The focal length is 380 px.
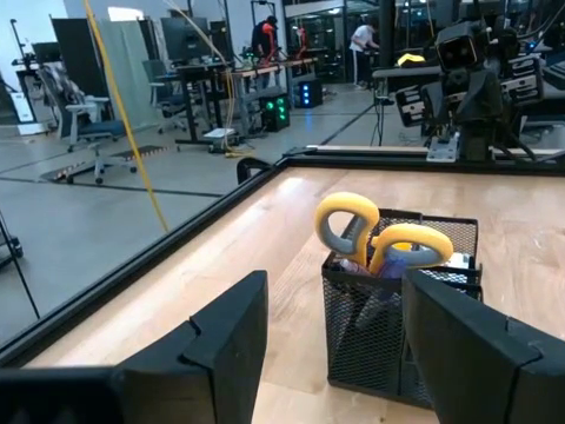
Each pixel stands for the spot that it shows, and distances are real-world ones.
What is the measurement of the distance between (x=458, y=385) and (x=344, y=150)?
2.609 feet

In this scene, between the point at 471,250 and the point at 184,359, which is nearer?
the point at 184,359

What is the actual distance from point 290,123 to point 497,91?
5.002 m

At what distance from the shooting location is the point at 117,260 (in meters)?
2.323

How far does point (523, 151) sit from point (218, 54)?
13.876 ft

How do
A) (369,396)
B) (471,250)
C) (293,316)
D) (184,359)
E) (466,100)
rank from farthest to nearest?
(466,100) > (471,250) > (293,316) > (369,396) > (184,359)

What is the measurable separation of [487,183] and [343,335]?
0.488 m

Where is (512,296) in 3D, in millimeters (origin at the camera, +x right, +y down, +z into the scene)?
(217, 79, 348)

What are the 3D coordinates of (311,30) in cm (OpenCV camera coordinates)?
(40.0, -250.1, 523.4)

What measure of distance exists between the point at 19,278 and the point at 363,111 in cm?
452.4

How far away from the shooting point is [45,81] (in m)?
3.701

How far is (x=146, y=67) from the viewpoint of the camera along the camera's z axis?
5.315m

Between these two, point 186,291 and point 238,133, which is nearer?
point 186,291

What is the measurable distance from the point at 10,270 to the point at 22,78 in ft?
12.990

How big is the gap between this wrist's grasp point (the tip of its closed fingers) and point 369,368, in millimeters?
180

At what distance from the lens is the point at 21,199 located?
359.9cm

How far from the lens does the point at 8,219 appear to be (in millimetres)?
3139

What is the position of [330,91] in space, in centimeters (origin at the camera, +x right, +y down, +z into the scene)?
(73.5, -185.0, 583.6)

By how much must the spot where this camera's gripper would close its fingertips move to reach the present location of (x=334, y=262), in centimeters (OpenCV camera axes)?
(2.0, 1.2, 13.8)

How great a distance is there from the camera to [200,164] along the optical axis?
4.127 metres

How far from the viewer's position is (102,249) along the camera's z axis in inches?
97.53

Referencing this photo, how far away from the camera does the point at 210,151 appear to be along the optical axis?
15.187 feet

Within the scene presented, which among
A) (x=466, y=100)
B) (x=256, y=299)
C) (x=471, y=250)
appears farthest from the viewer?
(x=466, y=100)

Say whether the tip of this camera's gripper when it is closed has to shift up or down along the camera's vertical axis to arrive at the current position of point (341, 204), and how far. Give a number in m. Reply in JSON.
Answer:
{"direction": "up", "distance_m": 0.024}

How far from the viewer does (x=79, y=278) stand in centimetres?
216.0

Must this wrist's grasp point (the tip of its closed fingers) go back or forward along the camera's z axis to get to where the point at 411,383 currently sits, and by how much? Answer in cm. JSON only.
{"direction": "forward", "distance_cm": 14.0}

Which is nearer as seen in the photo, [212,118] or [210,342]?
[210,342]
